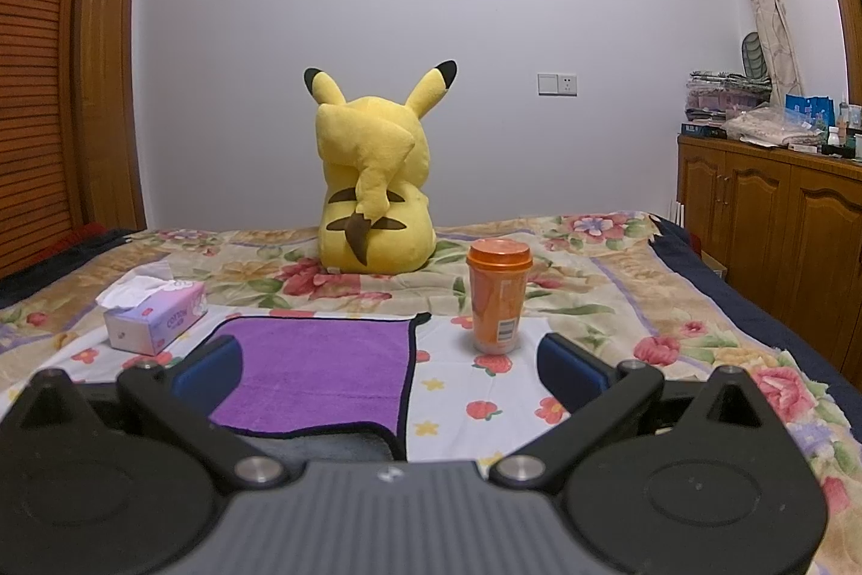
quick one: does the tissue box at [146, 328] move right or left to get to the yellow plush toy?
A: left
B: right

B

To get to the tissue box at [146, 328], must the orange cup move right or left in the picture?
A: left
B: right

A

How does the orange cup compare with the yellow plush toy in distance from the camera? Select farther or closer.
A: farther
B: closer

B

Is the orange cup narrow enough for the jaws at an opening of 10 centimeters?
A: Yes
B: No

A

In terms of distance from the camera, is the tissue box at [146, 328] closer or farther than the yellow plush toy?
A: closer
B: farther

A

